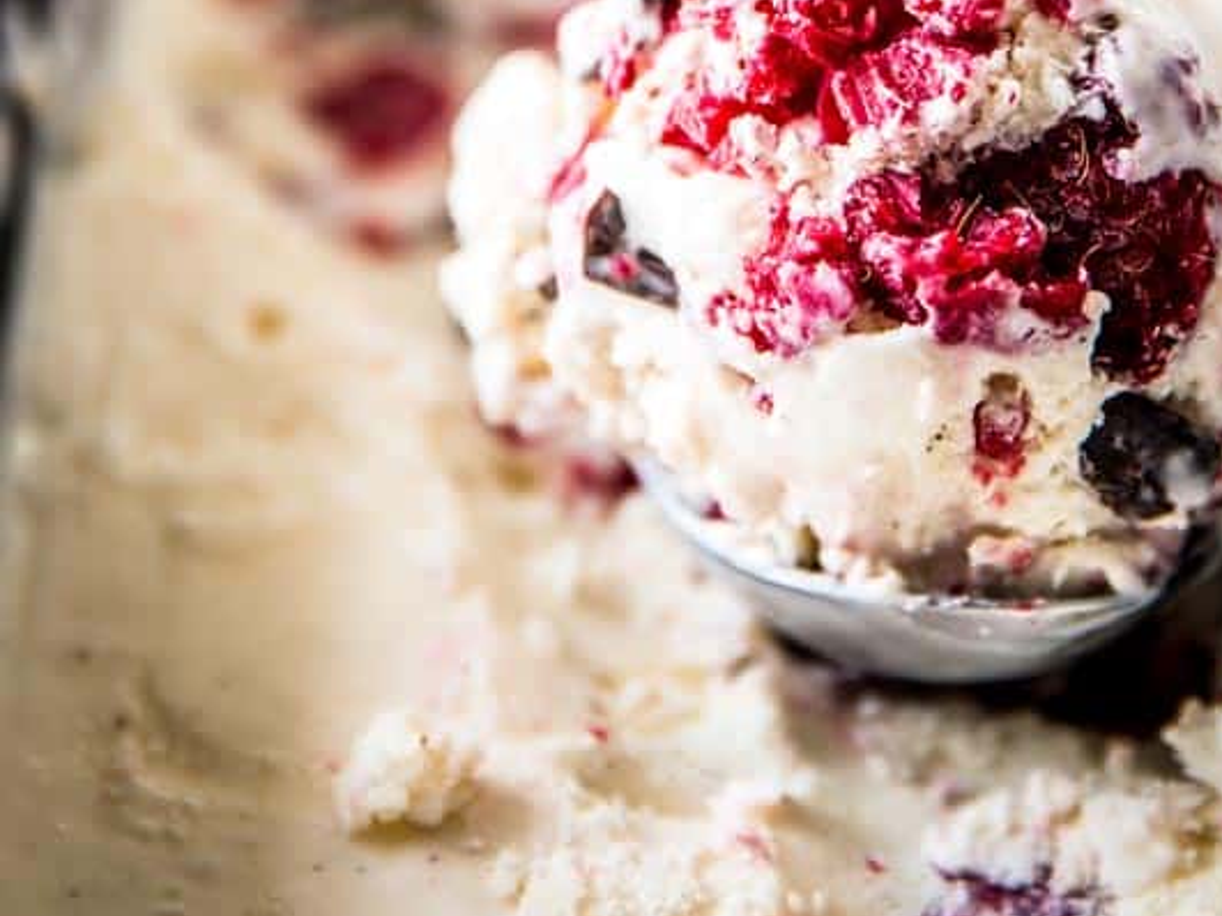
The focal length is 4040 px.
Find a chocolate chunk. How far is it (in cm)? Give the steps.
Pixel: (1144, 456)
Opposite edges: (1080, 456), (1220, 454)
Size in pixels = √((1220 − 1080)² + (456 − 454)²) = 140 px
Actual size ≈ 1.0 cm
Depth = focal length × actual size / size in pixels = 4040 × 1.0 / 140 = 28.9 cm
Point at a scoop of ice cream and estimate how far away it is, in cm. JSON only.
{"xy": [900, 196], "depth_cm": 28.7}
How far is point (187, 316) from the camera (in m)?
0.35
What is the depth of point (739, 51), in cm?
29.3
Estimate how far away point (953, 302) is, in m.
0.28
